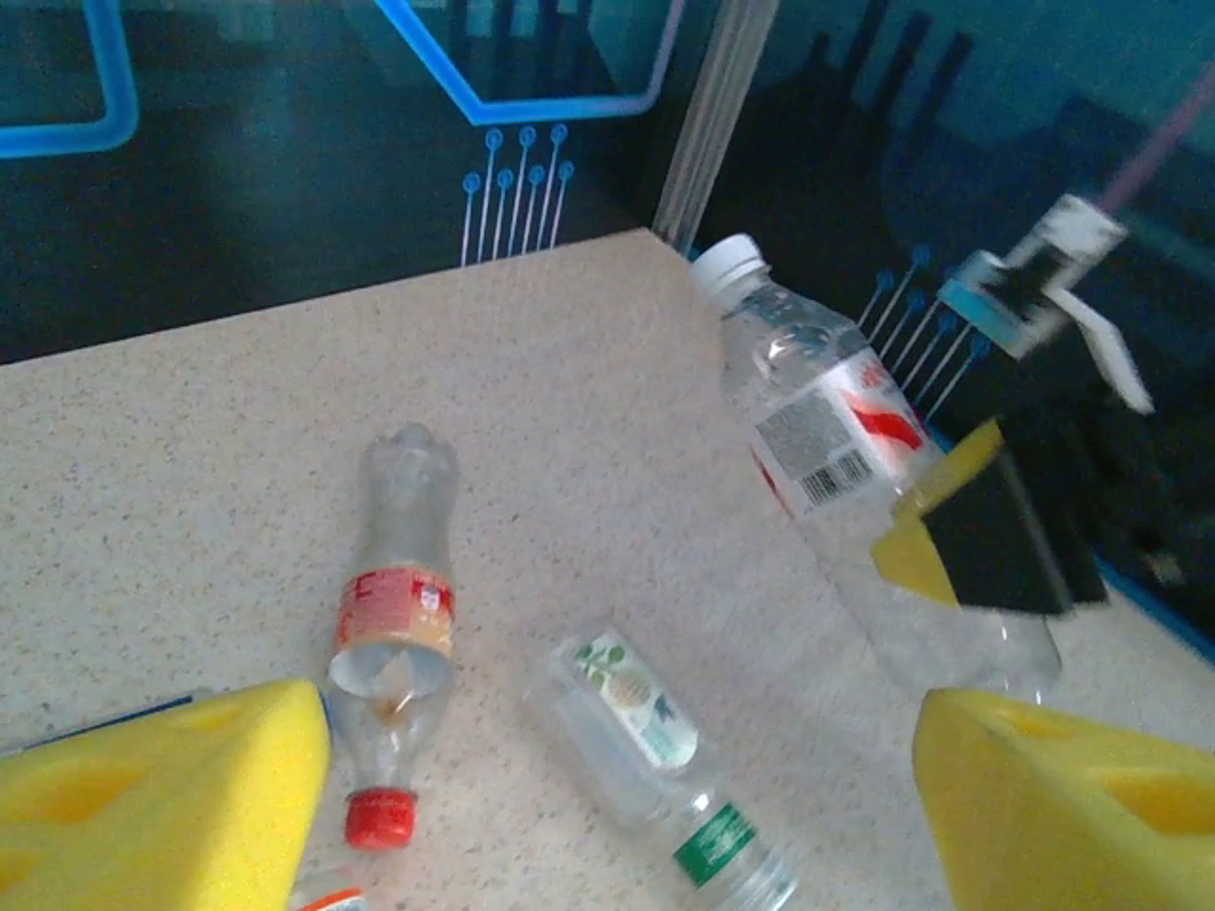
Judging by the image, how wide do you think the red cap located at (376, 815) is? Use cm. A rough figure will do. Digits only.
3
Could you figure out which of the orange label located at (393, 602) and the red cap located at (376, 815) is farther away?
orange label
